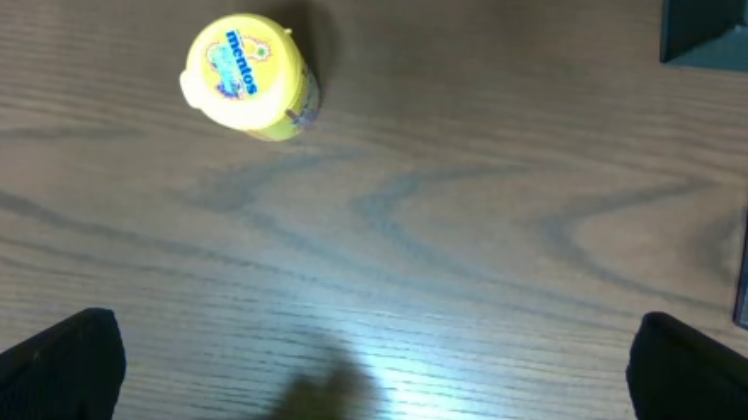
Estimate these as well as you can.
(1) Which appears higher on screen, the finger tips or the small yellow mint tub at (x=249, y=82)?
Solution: The small yellow mint tub at (x=249, y=82).
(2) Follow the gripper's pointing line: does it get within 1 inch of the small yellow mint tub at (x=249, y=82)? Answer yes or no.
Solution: No.
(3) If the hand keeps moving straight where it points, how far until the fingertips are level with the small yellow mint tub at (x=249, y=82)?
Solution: Roughly 17.7 centimetres.
